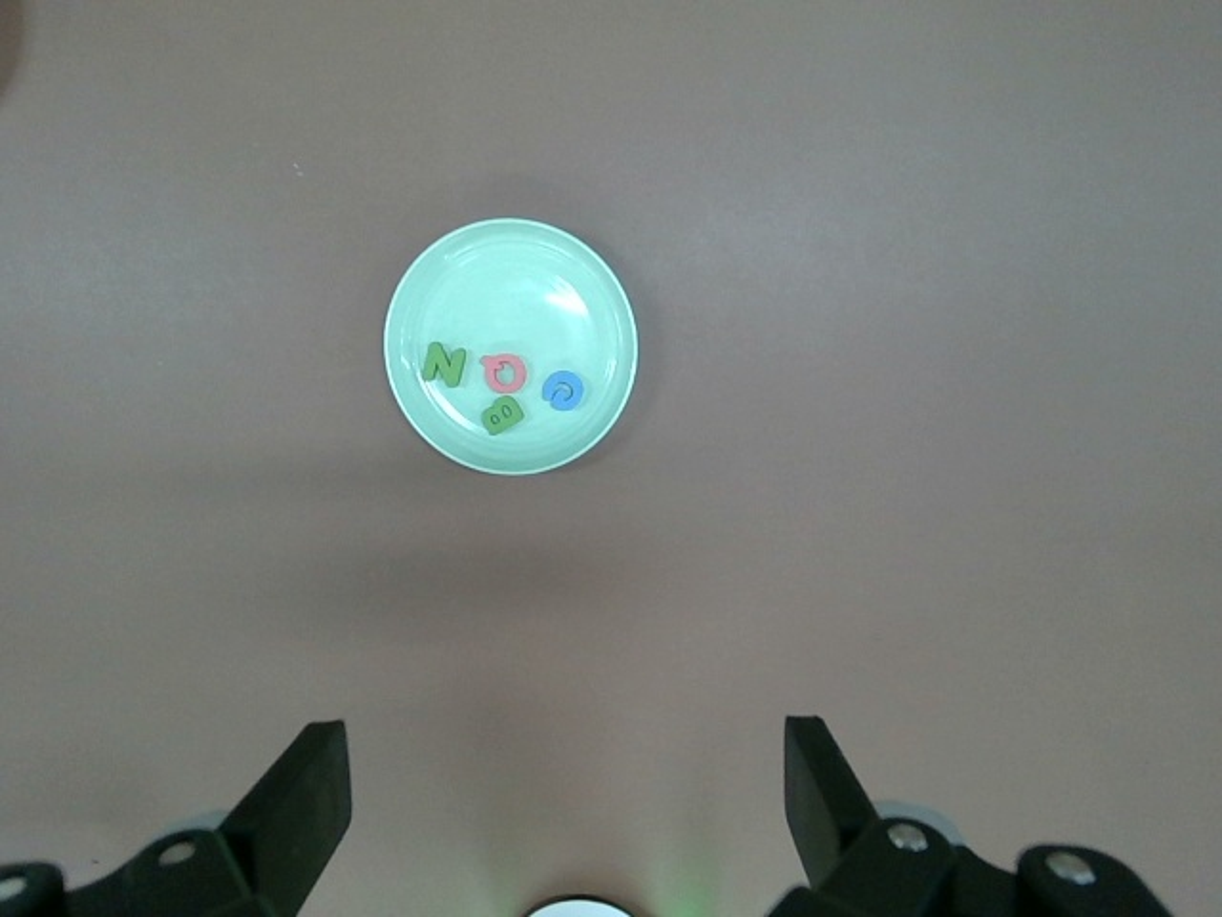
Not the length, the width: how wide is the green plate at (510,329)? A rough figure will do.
About 8in across.
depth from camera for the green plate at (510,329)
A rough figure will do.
Roughly 23in.
